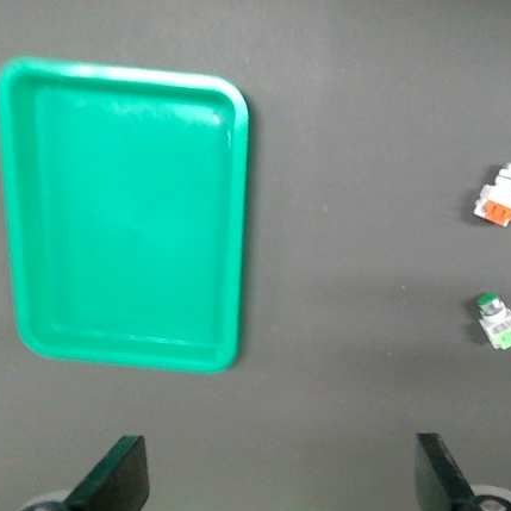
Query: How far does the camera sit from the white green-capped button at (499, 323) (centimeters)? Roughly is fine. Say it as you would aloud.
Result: fifty-three centimetres
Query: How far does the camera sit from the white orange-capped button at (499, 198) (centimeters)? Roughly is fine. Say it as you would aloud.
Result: forty-nine centimetres
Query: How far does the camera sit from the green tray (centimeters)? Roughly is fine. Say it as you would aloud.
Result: fifty-four centimetres
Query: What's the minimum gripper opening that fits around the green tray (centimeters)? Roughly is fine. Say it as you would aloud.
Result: twenty-seven centimetres
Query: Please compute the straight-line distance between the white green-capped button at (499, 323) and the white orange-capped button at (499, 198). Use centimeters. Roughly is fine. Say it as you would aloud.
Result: fourteen centimetres
